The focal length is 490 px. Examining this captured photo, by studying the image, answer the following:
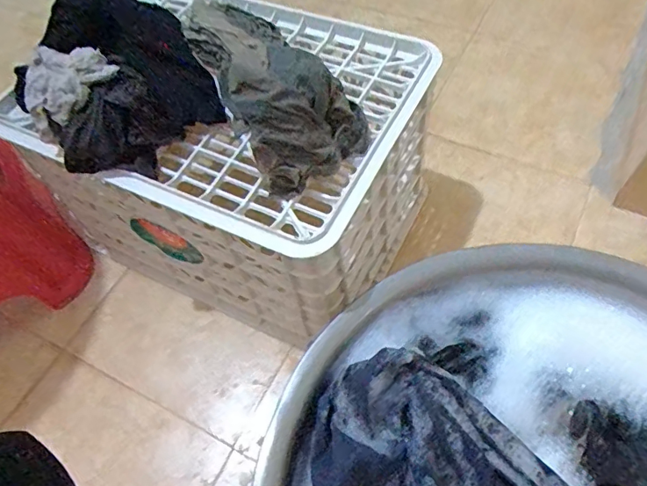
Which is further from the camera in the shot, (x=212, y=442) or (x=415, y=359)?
(x=212, y=442)

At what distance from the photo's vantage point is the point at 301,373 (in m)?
0.496

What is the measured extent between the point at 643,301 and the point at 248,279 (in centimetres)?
45.3

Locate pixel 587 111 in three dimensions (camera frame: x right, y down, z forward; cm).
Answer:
(47.5, -23.6, 87.4)

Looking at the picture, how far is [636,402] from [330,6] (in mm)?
889

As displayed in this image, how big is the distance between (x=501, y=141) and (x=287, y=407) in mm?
609

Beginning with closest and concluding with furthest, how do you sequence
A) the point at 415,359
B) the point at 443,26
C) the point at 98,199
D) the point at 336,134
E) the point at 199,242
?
1. the point at 415,359
2. the point at 336,134
3. the point at 199,242
4. the point at 98,199
5. the point at 443,26

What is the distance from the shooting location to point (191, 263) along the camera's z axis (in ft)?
2.165

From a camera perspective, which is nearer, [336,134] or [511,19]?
[336,134]

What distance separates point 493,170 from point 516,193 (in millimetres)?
56

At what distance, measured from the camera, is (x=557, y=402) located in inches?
19.17

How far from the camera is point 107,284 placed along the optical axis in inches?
30.80

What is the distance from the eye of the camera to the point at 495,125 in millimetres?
870

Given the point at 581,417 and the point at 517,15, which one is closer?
the point at 581,417

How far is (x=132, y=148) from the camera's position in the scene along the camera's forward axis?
21.16 inches

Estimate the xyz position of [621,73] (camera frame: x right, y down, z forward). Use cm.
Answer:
(56.4, -32.0, 92.2)

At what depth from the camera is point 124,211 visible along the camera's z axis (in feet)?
2.139

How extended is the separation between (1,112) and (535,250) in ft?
2.191

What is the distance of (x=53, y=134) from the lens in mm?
542

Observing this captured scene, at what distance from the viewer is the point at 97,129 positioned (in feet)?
1.680

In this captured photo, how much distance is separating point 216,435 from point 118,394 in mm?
160

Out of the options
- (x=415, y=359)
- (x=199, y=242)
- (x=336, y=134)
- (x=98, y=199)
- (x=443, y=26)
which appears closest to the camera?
(x=415, y=359)

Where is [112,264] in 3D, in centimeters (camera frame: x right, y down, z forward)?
(-34.3, 3.7, 80.1)
